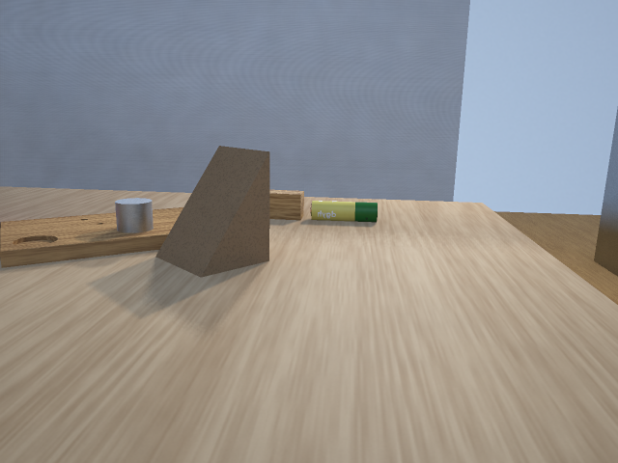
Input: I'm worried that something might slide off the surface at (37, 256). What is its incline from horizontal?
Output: Around 90°
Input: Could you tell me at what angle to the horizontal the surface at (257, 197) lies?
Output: Around 90°
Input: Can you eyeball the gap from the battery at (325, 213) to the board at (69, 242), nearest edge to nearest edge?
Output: Around 104 mm
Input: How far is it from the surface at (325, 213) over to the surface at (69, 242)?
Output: Around 252 mm
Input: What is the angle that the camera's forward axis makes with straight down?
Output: Around 76°
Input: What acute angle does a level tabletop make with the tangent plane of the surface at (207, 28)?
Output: Around 90°
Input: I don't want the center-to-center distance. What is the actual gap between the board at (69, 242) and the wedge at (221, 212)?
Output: Around 5 mm
